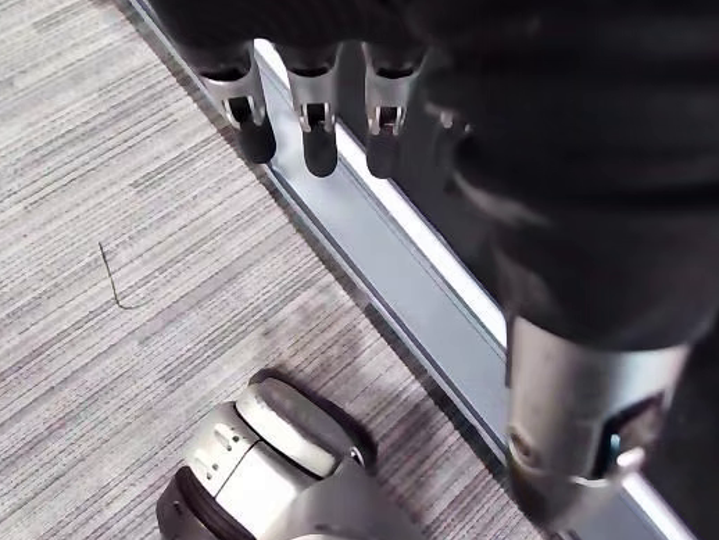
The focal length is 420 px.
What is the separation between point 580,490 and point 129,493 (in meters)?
0.554

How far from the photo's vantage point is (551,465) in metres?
0.102

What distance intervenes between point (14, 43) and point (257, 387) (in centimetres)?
66.0

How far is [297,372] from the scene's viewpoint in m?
0.546

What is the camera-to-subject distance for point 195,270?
569mm

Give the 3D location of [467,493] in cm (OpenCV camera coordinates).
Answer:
(13.3, 27.5, 51.9)

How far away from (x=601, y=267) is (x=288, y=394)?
342mm

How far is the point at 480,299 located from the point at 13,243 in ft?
1.951

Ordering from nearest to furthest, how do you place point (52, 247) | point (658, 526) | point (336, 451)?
point (336, 451), point (658, 526), point (52, 247)

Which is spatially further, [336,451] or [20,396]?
[20,396]

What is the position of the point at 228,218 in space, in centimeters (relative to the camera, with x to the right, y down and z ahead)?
(-18.2, -7.2, 58.9)

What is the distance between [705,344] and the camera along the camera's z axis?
0.443 m

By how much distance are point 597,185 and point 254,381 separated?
52.9 cm

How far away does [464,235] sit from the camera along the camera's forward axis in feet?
1.495

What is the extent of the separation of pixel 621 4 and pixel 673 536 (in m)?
0.531

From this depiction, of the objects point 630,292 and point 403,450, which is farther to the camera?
point 403,450

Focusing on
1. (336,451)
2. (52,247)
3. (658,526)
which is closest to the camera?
(336,451)

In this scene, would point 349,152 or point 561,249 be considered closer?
point 561,249

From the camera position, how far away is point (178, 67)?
0.639m

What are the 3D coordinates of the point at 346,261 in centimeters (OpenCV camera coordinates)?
(-1.4, -1.0, 45.8)

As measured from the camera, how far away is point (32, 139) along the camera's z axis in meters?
0.593

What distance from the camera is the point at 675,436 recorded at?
423 mm

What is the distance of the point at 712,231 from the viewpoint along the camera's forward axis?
6.0 centimetres
